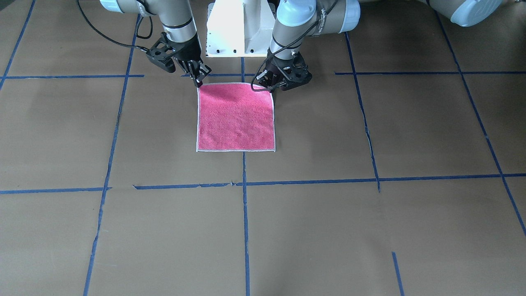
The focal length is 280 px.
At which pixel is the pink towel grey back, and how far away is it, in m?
(231, 116), 0.923 m
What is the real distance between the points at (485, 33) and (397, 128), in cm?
63.1
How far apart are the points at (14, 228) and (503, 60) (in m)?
1.701
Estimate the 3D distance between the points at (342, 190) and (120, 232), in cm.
62.9
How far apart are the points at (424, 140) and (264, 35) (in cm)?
66.8
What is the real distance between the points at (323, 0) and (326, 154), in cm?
43.7
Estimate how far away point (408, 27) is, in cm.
112.5
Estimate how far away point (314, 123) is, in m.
0.926
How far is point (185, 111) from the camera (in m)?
0.925
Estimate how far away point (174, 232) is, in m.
0.770
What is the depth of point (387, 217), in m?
0.810
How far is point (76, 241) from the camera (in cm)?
75.2
